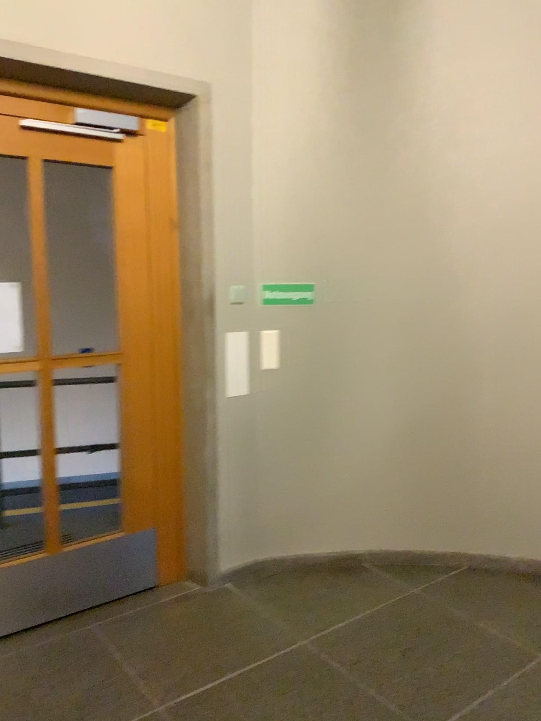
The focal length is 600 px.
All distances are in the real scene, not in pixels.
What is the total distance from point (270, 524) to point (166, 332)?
3.88 feet

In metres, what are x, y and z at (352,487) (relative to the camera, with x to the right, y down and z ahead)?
(0.46, 0.74, 3.30)

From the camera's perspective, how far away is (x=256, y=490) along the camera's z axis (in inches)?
126

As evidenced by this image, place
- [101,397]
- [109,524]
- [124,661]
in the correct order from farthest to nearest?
1. [101,397]
2. [109,524]
3. [124,661]

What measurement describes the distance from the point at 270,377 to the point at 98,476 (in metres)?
1.60

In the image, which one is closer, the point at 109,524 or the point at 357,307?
the point at 357,307

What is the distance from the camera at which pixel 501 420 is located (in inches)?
126

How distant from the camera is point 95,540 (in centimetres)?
285

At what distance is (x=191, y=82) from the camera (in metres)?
2.72

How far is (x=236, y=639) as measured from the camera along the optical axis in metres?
2.61

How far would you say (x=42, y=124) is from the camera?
251cm

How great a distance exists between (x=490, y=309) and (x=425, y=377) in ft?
1.59

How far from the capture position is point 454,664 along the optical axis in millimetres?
2432

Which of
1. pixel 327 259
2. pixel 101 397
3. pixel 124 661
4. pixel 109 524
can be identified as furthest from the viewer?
pixel 101 397

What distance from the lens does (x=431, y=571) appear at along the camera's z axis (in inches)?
126

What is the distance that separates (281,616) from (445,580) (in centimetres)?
91

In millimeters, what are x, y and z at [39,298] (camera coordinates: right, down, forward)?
(-981, -231, 2559)

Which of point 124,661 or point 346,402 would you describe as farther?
point 346,402

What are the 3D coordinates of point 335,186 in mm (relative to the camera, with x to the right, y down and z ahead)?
(340, -859, 3092)

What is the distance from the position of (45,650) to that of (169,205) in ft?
6.73

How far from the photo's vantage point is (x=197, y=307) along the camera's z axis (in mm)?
2895

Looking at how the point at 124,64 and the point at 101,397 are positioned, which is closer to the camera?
the point at 124,64

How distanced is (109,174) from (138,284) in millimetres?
519
